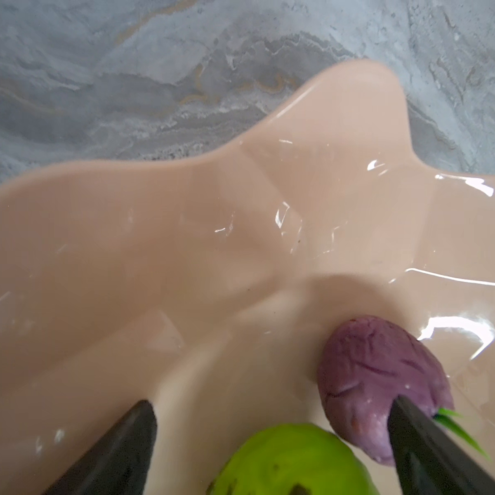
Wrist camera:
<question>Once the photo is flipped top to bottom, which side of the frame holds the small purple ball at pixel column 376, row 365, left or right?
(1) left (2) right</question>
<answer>(2)</answer>
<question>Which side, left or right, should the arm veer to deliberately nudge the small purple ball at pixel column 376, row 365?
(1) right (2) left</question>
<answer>(1)</answer>
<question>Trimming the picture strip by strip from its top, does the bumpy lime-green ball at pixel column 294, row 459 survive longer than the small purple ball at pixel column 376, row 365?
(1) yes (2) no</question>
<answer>(1)</answer>
